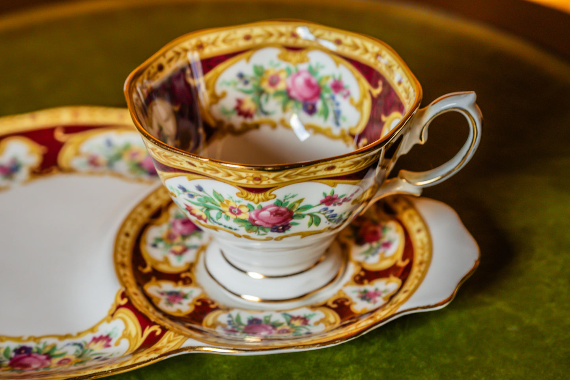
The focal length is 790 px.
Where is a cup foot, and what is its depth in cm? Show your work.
Pixel: (271, 286)
Opposite edges: (199, 281), (344, 280)
Apparent size = √((344 − 199)² + (281 − 280)²) = 145 px
Real size ≈ 4.6 cm
Distance from the camera = focal length × real size / apparent size = 790 × 4.6 / 145 = 25.1 cm
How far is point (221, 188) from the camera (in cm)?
21.3
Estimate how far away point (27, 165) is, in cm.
29.3
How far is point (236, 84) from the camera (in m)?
0.285
